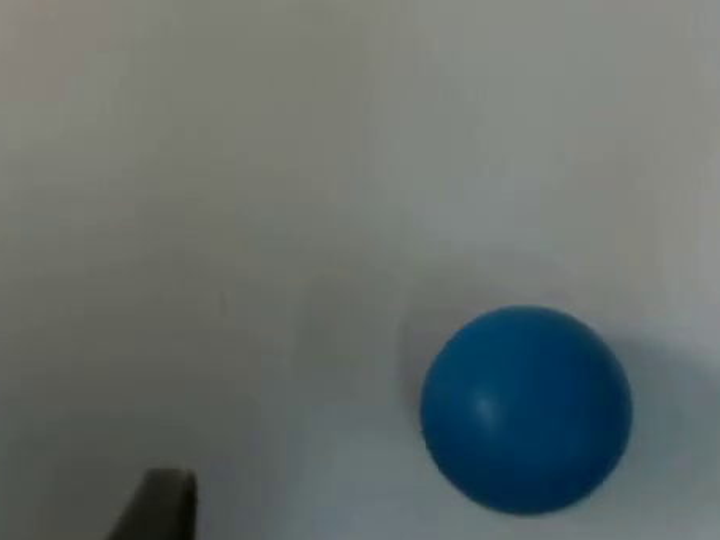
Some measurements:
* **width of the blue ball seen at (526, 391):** 4 cm
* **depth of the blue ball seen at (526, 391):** 20 cm
